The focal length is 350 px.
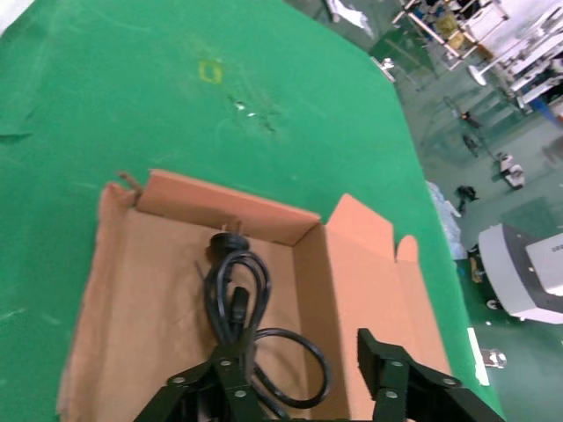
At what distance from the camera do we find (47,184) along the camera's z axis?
278 millimetres

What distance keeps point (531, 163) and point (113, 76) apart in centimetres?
490.8

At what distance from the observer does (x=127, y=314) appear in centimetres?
26.5

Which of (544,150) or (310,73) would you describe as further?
(544,150)

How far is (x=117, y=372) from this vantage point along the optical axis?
0.244 metres

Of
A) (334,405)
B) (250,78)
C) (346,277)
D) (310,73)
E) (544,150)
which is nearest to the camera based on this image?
(334,405)

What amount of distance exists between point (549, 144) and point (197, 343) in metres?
6.235

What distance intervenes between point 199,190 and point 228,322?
113 mm

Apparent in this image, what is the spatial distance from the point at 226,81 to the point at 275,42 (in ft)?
0.574

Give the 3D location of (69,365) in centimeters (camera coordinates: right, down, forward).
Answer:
(-12.5, 8.9, 20.0)

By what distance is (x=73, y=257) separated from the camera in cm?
26.4

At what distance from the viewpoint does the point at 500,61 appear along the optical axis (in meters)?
4.899

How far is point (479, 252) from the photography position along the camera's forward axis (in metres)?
2.120

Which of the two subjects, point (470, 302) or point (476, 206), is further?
point (476, 206)

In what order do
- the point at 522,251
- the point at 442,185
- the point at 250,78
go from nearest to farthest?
the point at 250,78
the point at 522,251
the point at 442,185

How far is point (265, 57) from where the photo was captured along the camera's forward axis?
546 millimetres

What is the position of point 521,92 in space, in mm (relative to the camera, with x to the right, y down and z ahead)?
(3437, -1741, 4925)

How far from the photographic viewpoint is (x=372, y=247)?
435 millimetres

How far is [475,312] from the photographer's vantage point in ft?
6.587

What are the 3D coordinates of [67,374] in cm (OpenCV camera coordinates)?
(-12.6, 9.4, 19.8)

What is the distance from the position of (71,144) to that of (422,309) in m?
0.452

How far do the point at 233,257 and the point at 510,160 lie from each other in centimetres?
403.7

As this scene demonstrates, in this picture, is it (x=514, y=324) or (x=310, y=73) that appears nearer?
(x=310, y=73)
